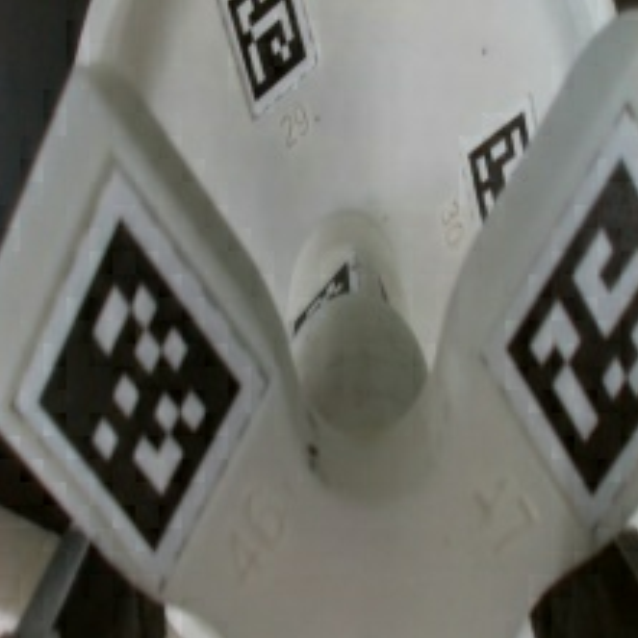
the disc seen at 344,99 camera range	15.8cm
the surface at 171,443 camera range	5.6cm
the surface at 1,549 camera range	19.4cm
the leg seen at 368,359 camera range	8.4cm
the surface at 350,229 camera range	16.1cm
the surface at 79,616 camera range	6.8cm
